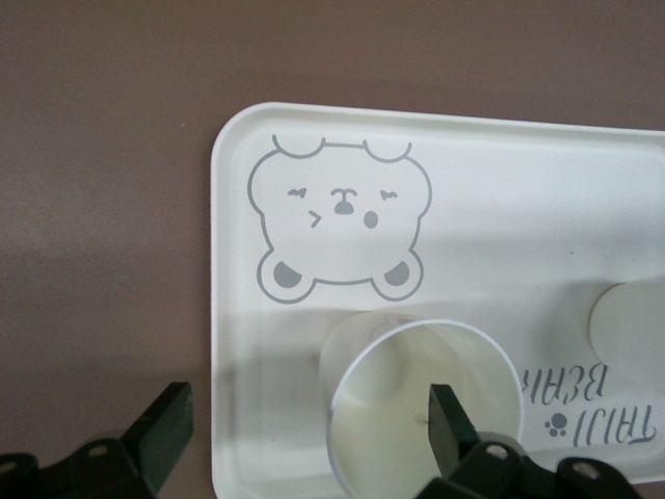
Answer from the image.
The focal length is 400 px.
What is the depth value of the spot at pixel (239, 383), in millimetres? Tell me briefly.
212 mm, roughly.
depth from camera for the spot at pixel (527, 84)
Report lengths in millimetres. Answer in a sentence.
It's roughly 246 mm from the lens.
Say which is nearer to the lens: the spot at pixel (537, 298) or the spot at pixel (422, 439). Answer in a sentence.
The spot at pixel (422, 439) is in front.
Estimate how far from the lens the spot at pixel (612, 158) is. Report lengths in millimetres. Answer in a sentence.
I'd estimate 255 mm.
